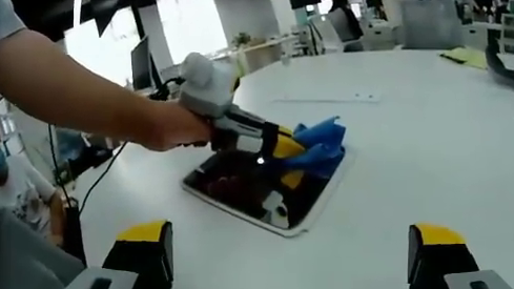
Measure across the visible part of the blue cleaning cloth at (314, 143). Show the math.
Actual size ≈ 7.5 cm
Opposite edges: (293, 139), (344, 150)
Size in pixels = √((344 − 293)² + (150 − 139)²) = 52 px
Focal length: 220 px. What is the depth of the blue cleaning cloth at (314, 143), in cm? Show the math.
Distance = focal length × actual size / size in pixels = 220 × 7.5 / 52 = 31.7 cm
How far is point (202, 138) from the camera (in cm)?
28.2
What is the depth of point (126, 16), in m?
3.358
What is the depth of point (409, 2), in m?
1.193
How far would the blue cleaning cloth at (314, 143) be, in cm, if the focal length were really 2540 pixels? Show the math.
Distance = focal length × actual size / size in pixels = 2540 × 7.5 / 52 = 366.3 cm
